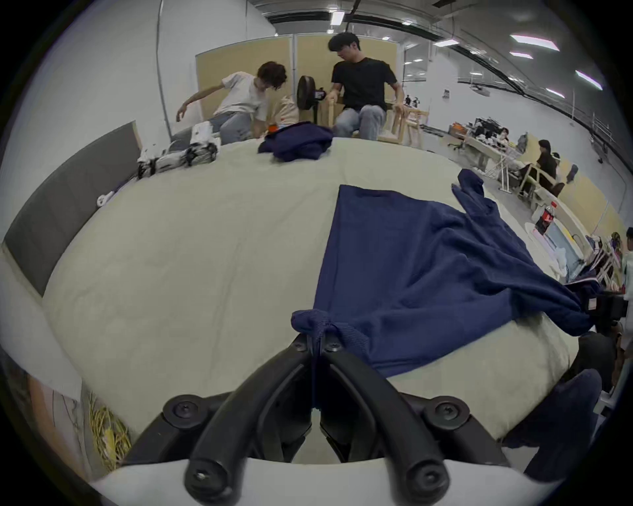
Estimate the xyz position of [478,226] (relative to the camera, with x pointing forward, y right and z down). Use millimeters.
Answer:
(342, 397, -67)

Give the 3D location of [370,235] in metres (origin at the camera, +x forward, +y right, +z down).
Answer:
(0.313, 0.092, -0.032)

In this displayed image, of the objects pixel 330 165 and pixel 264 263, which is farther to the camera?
pixel 330 165

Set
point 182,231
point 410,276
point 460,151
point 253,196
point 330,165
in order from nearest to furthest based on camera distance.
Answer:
point 410,276 < point 182,231 < point 253,196 < point 330,165 < point 460,151

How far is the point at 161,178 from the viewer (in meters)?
0.61

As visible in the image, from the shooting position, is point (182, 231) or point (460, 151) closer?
point (182, 231)

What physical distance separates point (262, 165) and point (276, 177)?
0.418 ft

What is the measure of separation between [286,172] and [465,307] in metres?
0.54

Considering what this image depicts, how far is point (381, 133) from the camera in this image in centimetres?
119.2

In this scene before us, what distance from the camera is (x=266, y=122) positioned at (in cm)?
152.1

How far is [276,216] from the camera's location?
36.1 cm

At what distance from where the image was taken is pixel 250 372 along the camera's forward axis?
17.2 cm

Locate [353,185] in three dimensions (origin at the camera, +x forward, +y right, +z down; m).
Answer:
(0.457, 0.096, -0.177)

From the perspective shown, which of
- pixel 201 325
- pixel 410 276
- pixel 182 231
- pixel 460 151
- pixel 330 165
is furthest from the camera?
pixel 460 151

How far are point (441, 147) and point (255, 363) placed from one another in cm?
484.5

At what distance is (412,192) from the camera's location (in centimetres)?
45.3

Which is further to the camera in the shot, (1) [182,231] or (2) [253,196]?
(2) [253,196]

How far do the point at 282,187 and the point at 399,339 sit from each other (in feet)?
1.36

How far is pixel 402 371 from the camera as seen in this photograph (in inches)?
6.57

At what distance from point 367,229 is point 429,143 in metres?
4.38

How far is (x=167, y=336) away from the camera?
187mm

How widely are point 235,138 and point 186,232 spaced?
3.313 feet

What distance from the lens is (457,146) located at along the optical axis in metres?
3.16
